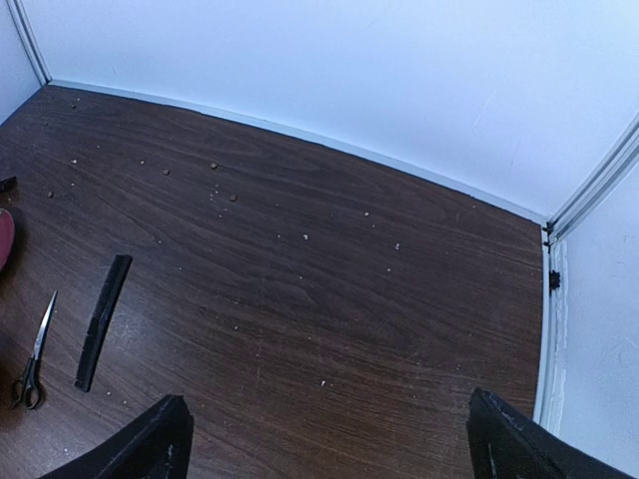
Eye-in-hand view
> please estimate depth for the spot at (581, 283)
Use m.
Somewhere near 0.389 metres.
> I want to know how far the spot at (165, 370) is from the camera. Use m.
0.306 metres or so.
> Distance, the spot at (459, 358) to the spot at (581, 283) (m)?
I'd say 0.236 metres.
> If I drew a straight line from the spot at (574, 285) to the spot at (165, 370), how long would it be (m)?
Straight line: 0.547 metres.
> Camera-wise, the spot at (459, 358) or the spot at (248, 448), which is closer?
The spot at (248, 448) sits closer.
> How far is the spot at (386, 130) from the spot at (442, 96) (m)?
Close to 0.101 metres.
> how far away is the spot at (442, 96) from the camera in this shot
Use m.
0.401 metres or so.
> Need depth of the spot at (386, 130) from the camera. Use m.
About 0.474 metres from the camera.
